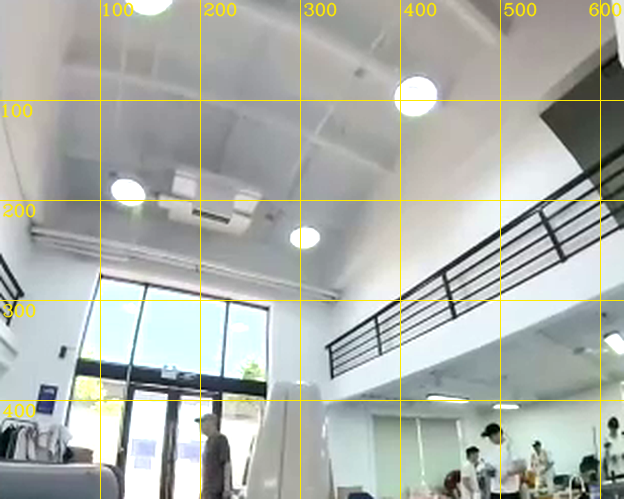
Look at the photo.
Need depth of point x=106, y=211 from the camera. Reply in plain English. 5.67 m or so.
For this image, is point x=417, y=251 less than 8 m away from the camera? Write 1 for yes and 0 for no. 1
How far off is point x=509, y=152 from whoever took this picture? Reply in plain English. 4.06 m or so.
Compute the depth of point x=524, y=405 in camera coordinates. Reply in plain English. That's 5.73 m.
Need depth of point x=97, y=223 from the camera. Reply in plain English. I'd estimate 5.44 m.
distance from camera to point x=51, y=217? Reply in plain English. It's 4.94 m away.
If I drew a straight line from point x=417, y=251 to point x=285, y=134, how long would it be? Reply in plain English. Roughly 2.95 m in a straight line.
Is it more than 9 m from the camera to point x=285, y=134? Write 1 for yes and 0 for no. 0
